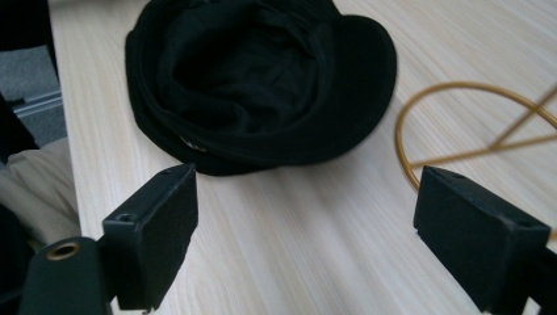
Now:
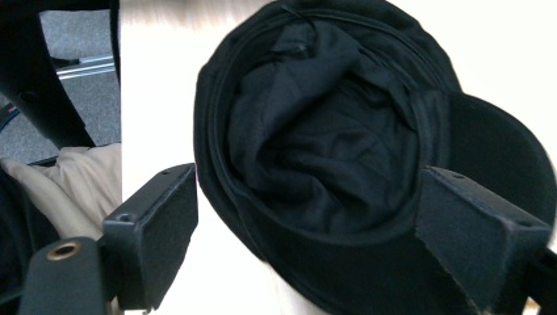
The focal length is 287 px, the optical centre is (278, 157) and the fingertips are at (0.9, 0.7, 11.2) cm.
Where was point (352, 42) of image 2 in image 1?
out of view
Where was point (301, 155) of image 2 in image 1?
[221, 86]
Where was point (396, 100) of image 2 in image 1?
[295, 37]
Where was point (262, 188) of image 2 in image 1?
[186, 107]
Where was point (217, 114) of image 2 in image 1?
[142, 60]
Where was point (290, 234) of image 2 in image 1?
[225, 136]
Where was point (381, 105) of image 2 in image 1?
[286, 46]
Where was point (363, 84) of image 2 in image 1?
[268, 31]
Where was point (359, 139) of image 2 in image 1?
[269, 70]
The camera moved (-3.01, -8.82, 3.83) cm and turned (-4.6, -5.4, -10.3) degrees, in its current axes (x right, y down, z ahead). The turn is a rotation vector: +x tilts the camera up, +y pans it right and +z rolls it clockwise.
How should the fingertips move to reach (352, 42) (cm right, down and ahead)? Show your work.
In image 1: out of view, so can't triangulate
Depth by eye ≈ 23.0 cm
Right of the camera = (x - centre x) × depth / focal length = (352 - 278) × 23.0 / 287 = 5.9 cm
Down from the camera = (y - centre y) × depth / focal length = (42 - 157) × 23.0 / 287 = -9.2 cm
Offset = (right, down, depth) - fingertips = (5.9, -9.2, 23.0) - (0.9, 0.7, 11.2) = (5.0, -9.9, 11.8) cm
Would the fingertips close on that exact spot? no
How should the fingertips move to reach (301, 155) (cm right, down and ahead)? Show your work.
In image 1: (221, 86)
Lens distortion: small
Corrected for the turn = (221, 86) rotated by (4.6, 5.4, 10.3) degrees = (263, 55)
Parallax in y = 55 - 155 = -100 px
Pixels from centre = 55 - 157 = -102 px
Depth = (focal length × move down - pixels from centre × move ahead) / parallax = (287 × (-8.82) - (-102) × 3.83) / (-100) = (-2531.34 - (-390.66)) / (-100) = -2140.68 / (-100) = 21.4 cm
Right of the camera = (x - centre x) × depth / focal length = (301 - 278) × 21.4 / 287 = 1.7 cm
Down from the camera = (y - centre y) × depth / focal length = (155 - 157) × 21.4 / 287 = -0.1 cm
Offset = (right, down, depth) - fingertips = (1.7, -0.1, 21.4) - (0.9, 0.7, 11.2) = (0.8, -0.8, 10.2) cm
Would the fingertips close on that exact spot? no
